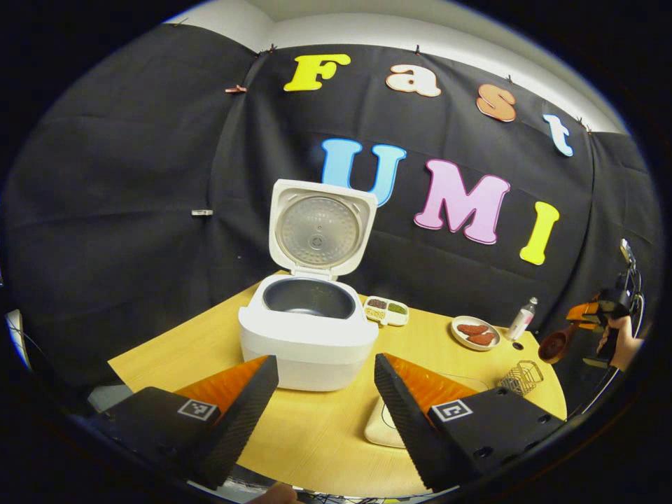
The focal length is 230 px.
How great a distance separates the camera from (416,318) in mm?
741

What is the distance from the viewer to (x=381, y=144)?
2.470 feet

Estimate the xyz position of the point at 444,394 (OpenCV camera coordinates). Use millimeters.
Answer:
(57, 81, 81)

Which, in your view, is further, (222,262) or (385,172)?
(222,262)

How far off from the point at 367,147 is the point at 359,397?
886 mm

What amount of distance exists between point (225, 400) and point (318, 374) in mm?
287

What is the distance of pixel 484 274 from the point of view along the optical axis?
0.727 meters

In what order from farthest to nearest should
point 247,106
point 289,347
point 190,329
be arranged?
point 247,106, point 190,329, point 289,347

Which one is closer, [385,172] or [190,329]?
[190,329]

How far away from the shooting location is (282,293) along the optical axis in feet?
1.714

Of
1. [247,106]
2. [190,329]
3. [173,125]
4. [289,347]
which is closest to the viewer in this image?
[289,347]

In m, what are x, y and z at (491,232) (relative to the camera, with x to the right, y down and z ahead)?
(0.597, -0.091, 0.705)

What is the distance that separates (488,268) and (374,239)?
0.476 meters

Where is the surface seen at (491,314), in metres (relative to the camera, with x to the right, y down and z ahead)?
(0.647, 0.285, 0.732)

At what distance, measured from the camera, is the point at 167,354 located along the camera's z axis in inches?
13.60

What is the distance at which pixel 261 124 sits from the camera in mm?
809

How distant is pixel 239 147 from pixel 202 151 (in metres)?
0.176

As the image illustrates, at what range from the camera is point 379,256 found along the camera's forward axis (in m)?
0.821

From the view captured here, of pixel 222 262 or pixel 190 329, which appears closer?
pixel 190 329

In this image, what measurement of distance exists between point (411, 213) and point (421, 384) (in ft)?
2.478

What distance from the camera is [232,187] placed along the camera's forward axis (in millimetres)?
904

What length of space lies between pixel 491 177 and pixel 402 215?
1.379ft

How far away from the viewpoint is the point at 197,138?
0.702m
